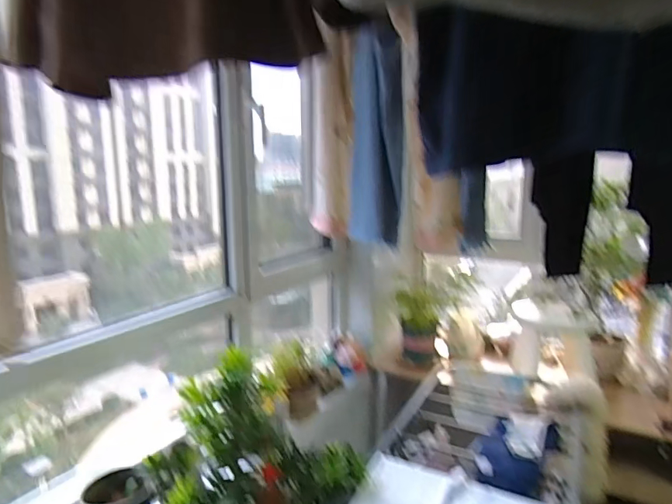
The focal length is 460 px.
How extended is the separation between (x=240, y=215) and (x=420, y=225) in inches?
22.99

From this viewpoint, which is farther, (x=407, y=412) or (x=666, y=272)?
(x=407, y=412)

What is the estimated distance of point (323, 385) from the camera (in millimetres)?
1671

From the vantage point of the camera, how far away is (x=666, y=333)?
6.010 ft

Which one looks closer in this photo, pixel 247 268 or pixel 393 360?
pixel 247 268

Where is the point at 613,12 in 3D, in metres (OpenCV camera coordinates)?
(0.160, -0.138, 0.263)

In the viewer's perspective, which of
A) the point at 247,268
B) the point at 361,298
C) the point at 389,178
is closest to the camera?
the point at 389,178

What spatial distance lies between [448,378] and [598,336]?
1.880 ft

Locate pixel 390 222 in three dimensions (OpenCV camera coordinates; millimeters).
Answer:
(147, -80, 1231)

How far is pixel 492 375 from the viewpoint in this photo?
1.474m

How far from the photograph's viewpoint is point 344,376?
1849 mm

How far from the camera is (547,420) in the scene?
1101 mm

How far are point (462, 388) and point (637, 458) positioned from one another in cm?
54.7

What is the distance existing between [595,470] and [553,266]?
0.725 meters

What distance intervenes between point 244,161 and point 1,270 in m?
1.016

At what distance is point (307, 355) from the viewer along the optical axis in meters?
1.571

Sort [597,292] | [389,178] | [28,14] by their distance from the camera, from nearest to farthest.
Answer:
[28,14], [389,178], [597,292]

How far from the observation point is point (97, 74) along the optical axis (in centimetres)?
56.4

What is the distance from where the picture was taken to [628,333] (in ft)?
5.519

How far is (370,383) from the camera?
191.5 centimetres

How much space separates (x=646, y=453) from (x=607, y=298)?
514mm

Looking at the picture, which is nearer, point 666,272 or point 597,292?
point 666,272

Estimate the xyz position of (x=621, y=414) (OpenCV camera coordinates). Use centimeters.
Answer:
(97.1, 55.2, 155.2)
